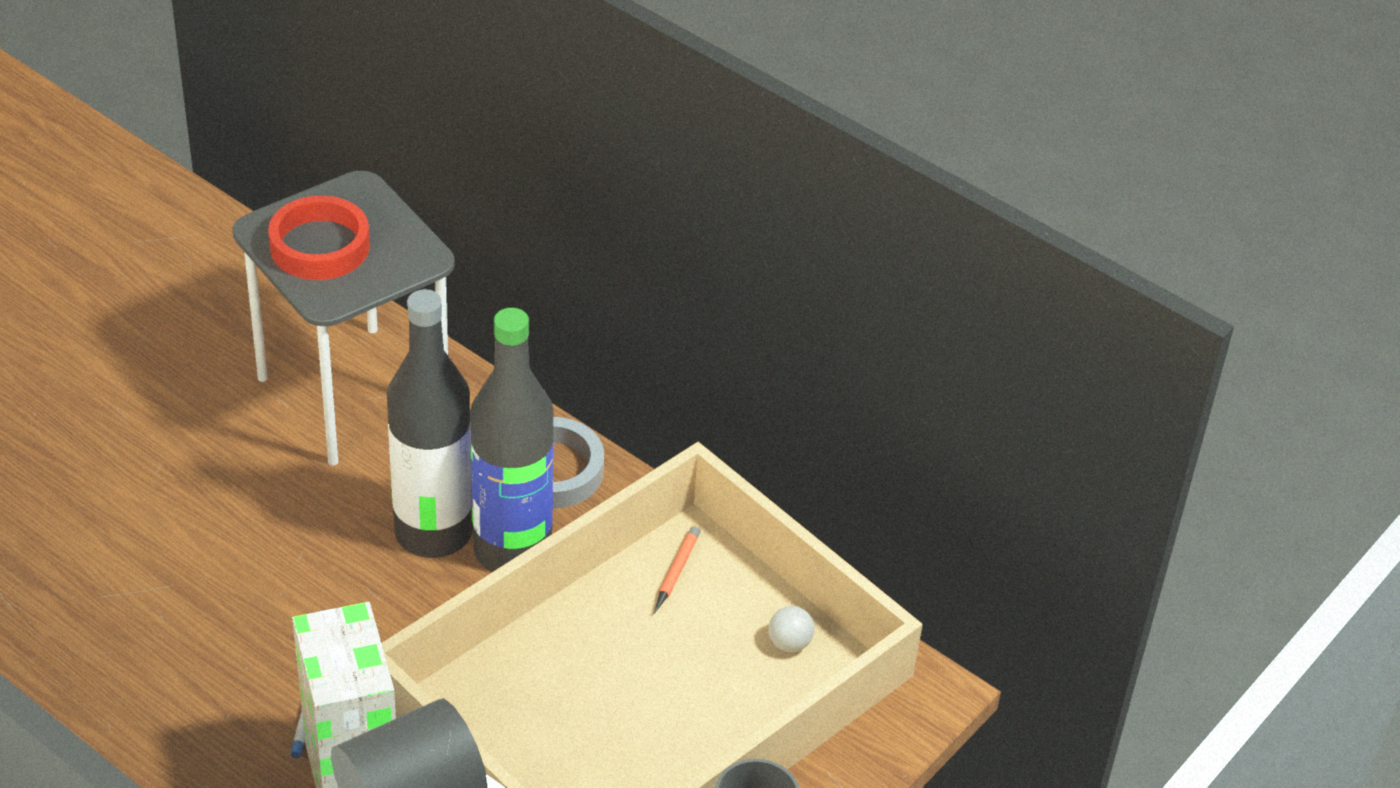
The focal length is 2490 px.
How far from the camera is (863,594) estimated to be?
2297mm

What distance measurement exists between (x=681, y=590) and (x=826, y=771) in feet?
0.798

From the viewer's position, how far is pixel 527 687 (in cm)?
228.4

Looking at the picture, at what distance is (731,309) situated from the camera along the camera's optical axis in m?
2.745

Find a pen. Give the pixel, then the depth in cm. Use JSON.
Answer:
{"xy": [677, 566], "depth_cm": 238.2}

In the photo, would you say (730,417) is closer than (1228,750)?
No

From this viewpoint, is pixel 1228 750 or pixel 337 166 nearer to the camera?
pixel 1228 750

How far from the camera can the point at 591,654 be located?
2.315 metres

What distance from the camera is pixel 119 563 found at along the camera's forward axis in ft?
7.770

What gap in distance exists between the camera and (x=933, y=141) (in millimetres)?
4065

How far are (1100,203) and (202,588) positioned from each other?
2.024 metres

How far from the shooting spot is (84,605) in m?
2.330

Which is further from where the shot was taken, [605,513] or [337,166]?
[337,166]

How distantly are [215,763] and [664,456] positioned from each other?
2.962 feet

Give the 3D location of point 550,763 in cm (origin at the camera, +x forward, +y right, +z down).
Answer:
(222.5, -13.3, 32.9)

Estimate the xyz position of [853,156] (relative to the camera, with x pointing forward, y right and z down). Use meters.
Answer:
(2.480, 0.153, -0.236)

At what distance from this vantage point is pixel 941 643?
111.16 inches

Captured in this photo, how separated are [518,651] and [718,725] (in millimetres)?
201
